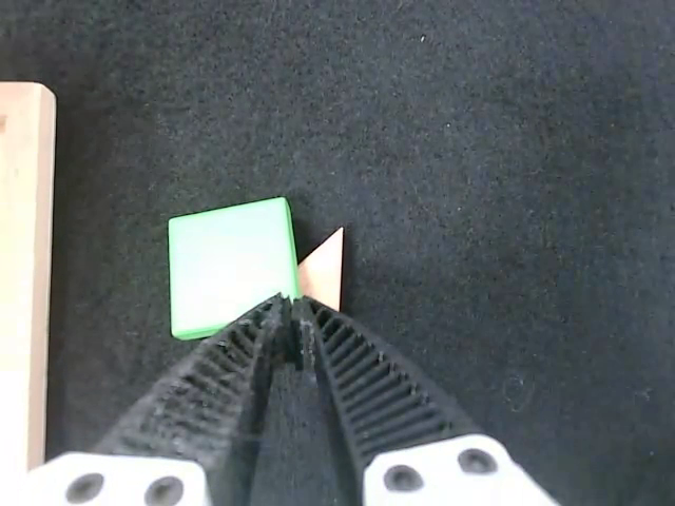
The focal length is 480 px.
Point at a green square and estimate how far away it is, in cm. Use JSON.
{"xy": [230, 267], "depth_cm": 13.1}
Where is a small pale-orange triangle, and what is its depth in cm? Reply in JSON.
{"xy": [324, 276], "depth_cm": 13.9}
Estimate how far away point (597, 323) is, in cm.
14.9
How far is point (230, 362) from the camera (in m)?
0.10
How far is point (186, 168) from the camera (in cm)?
14.9
